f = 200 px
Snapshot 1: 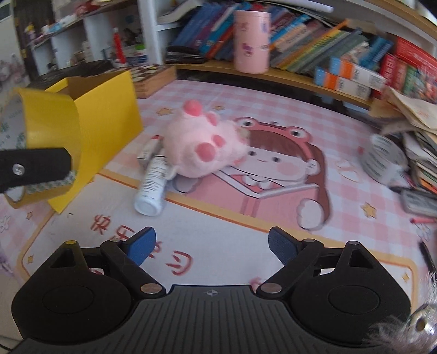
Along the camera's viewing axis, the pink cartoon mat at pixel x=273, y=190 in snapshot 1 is 9.6 inches out.
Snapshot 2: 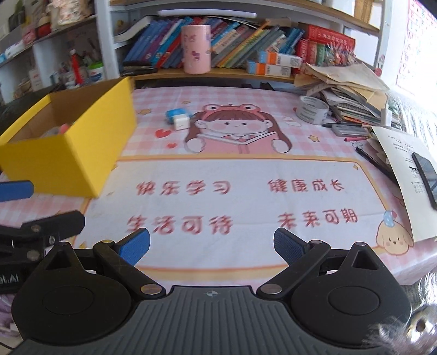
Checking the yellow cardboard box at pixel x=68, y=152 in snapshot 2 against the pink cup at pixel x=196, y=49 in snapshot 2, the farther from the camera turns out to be the pink cup.
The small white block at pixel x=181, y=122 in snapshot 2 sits 15.4 inches from the camera.
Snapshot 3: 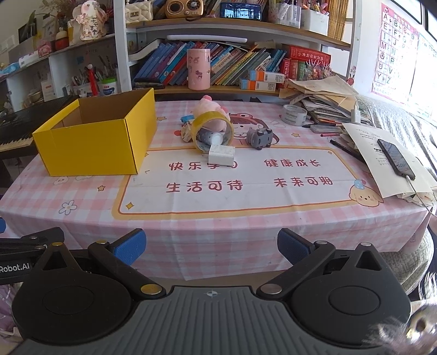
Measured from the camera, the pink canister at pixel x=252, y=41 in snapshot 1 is 14.8 inches away.
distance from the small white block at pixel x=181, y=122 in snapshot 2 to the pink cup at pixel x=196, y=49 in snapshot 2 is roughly 11.8 inches
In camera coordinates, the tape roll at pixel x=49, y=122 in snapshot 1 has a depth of 3.2 inches.
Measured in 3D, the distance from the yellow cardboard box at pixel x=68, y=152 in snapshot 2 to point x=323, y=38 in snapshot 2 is 32.1 inches.
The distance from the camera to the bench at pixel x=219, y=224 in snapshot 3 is 11.5 inches.
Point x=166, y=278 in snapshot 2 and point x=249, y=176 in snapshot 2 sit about 7.5 inches from each other.
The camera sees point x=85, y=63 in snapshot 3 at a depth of 32.1 inches.
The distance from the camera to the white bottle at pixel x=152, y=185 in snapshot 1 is 8.6 inches.
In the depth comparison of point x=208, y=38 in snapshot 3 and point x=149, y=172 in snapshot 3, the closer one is point x=149, y=172 in snapshot 3.
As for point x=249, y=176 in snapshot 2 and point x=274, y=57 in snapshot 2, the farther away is point x=274, y=57 in snapshot 2.
